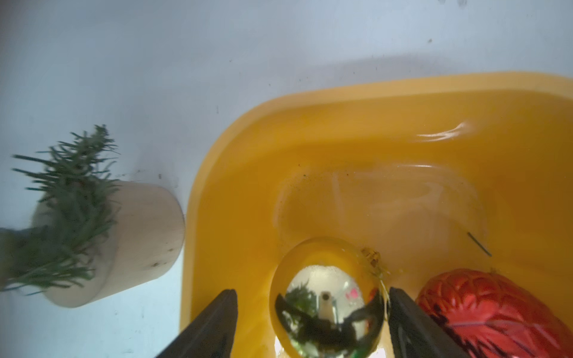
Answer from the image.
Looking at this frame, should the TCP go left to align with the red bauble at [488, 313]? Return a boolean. False
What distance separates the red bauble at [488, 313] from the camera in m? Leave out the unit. 0.080
